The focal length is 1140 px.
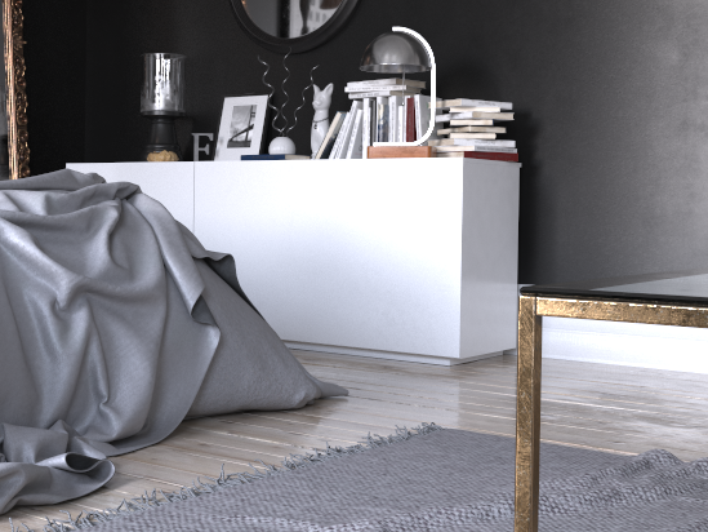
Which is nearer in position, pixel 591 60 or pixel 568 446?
pixel 568 446

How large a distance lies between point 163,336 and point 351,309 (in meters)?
1.87

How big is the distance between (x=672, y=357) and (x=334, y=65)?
2.22 m

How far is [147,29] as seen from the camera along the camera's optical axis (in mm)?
6633

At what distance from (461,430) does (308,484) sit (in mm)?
860

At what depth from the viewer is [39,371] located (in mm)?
3001

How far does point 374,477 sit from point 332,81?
344 centimetres

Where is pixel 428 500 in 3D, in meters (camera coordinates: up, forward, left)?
(-0.53, 2.64, -0.17)

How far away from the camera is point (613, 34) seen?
203 inches

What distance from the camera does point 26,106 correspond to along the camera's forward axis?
6.36 m

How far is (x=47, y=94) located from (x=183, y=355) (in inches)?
147

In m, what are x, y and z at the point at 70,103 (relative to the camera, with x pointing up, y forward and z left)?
(0.99, 6.82, 1.73)

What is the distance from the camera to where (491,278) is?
201 inches

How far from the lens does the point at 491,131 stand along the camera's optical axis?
5.15m

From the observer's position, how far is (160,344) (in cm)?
329

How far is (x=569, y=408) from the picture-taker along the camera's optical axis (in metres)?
3.98

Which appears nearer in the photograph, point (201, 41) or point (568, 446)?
point (568, 446)

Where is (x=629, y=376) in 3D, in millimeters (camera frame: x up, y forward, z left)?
(-445, 4814, -1112)

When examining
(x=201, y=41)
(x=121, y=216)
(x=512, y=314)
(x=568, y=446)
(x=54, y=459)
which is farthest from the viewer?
(x=201, y=41)

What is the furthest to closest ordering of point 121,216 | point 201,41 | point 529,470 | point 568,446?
point 201,41 > point 121,216 > point 568,446 > point 529,470

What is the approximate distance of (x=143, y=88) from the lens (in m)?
6.27

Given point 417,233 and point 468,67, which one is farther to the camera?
point 468,67

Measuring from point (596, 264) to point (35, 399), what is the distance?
298 centimetres
